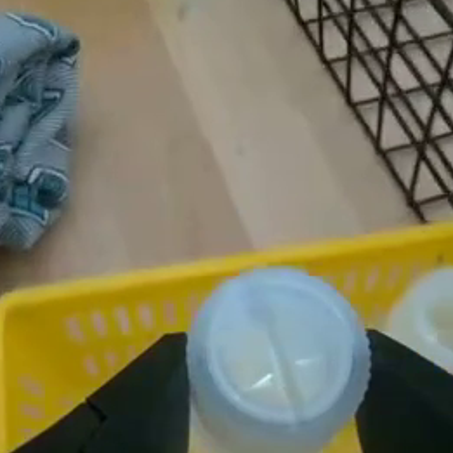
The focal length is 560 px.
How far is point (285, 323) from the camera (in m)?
0.093
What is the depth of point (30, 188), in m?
0.210
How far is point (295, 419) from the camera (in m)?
0.087
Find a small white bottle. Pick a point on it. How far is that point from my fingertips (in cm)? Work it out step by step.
Where the fingertips would meet: at (268, 353), depth ~ 10.9 cm
Small white bottle: at (278, 347), depth ~ 9.1 cm
Ahead = object depth - fingertip depth = 9.1 - 10.9 = -1.8 cm
Right of the fingertips ~ 0.0 cm
Down from the fingertips ~ -0.4 cm
Distance = sqrt(ahead**2 + right**2 + down**2) = sqrt((-1.8)**2 + 0.0**2 + (-0.4)**2) = 1.8 cm
